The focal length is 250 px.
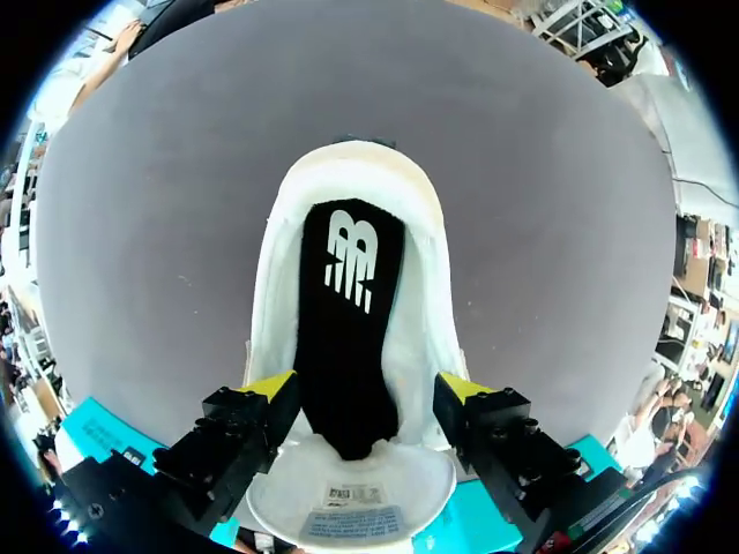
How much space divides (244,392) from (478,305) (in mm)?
187

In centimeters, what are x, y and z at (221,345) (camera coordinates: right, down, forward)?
(-13.7, 5.9, 19.5)

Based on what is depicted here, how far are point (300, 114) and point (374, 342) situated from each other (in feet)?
0.594

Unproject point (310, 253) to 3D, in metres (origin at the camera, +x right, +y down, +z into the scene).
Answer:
(-0.033, -0.017, 0.138)

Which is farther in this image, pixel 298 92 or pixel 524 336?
pixel 524 336

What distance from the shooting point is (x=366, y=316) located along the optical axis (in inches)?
5.84

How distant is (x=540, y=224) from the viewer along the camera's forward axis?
182mm

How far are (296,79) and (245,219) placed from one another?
0.431ft

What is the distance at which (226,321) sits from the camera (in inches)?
7.47

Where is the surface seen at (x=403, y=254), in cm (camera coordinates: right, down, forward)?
(2.1, -1.6, 13.8)

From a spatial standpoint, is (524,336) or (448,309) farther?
(524,336)

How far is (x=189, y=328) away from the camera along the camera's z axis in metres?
0.190

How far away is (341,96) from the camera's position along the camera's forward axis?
0.154 meters

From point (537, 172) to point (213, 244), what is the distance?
11.74 inches

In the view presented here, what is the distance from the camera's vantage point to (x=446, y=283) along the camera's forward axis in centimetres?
10.1

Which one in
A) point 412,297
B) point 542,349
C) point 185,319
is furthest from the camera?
point 542,349

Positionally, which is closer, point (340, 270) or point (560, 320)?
point (340, 270)

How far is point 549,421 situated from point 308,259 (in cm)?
38.7

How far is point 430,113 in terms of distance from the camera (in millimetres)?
160

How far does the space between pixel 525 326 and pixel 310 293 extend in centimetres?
20.3

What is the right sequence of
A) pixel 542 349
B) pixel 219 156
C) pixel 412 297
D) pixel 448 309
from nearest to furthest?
pixel 448 309 → pixel 412 297 → pixel 219 156 → pixel 542 349

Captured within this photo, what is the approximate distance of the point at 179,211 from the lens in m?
0.167

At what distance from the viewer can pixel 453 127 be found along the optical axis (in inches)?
6.39
